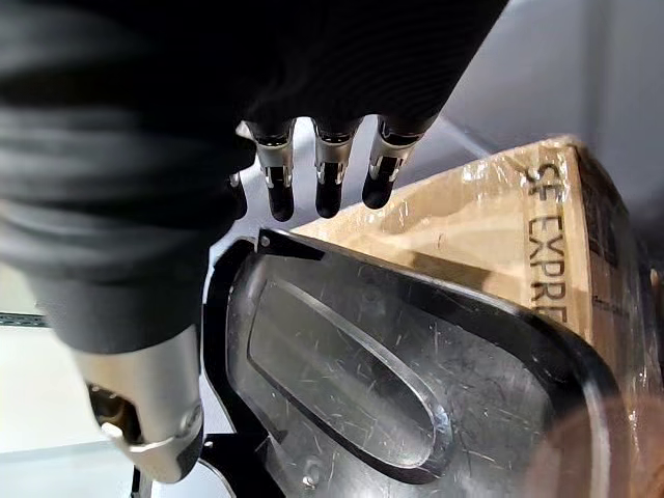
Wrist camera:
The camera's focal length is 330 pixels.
pixel <423, 46> camera range: 6.3 cm
pixel <429, 278>/pixel <121, 357> closer to camera: pixel <121, 357>
measured depth of pixel <550, 382>: 9.7 cm
pixel <432, 301> depth estimate: 13.0 cm
closer to viewer pixel <104, 144> vs pixel <627, 126>: pixel <104, 144>
